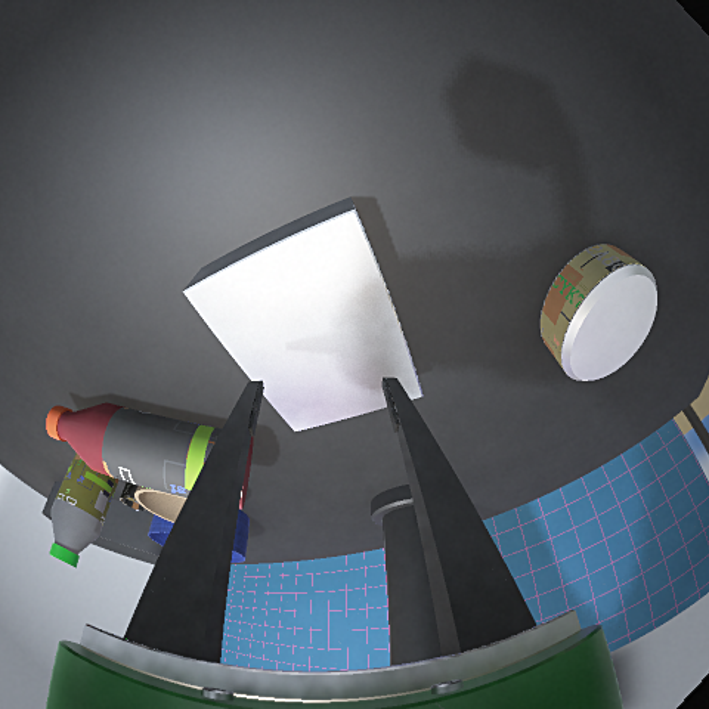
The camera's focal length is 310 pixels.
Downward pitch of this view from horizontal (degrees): 50
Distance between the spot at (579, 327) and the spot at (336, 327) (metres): 0.13
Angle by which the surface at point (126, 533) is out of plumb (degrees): 0
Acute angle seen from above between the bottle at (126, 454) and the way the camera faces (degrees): 71
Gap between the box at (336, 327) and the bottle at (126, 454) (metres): 0.04
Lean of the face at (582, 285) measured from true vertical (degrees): 0
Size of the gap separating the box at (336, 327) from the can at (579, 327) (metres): 0.09
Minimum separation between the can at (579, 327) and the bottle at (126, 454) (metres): 0.21
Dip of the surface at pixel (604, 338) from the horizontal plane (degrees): 0
